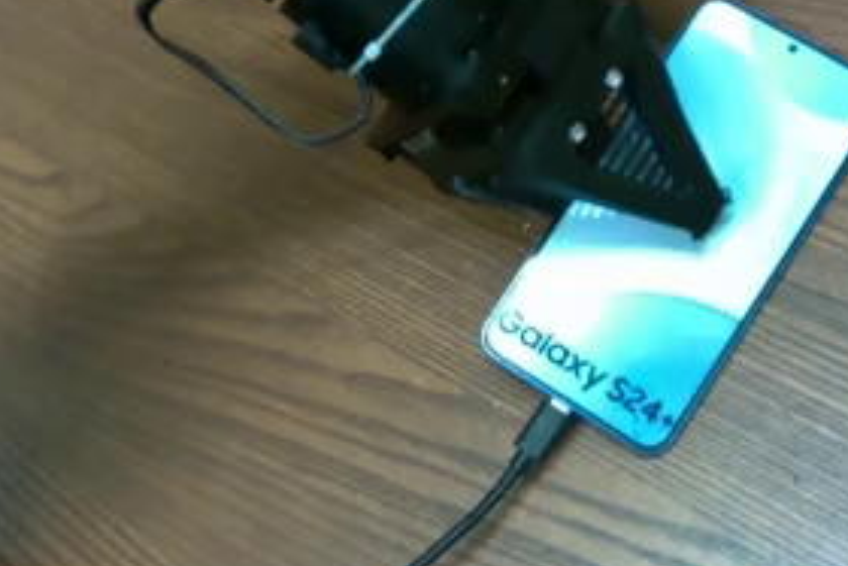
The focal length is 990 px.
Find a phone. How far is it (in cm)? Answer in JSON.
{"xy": [622, 313], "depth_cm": 35.7}
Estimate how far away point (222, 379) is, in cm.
42.2
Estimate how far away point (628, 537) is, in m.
0.34
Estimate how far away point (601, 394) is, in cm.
35.0
